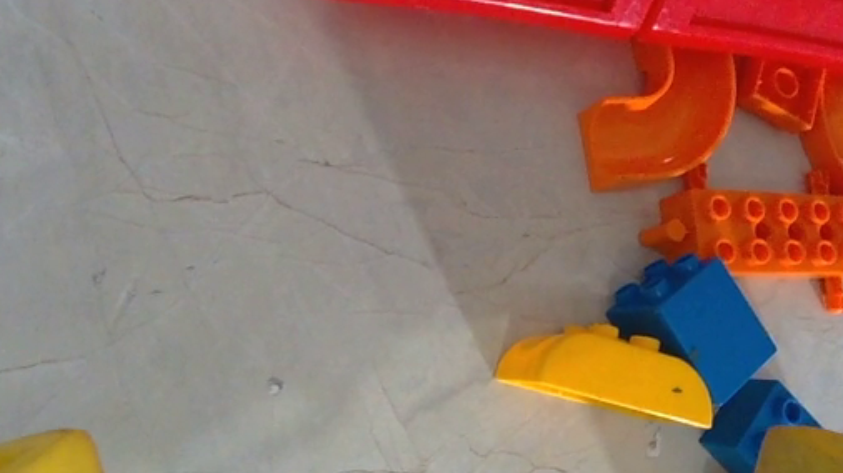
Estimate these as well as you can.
Prompt: Which side of the photo is the yellow wedge at pixel (607, 372) not on, left or right?
a) left
b) right
Response: a)

Prompt: If the image were rotated by two quarter turns, would the yellow wedge at pixel (607, 372) sit on the right or left?
a) left
b) right
Response: a)

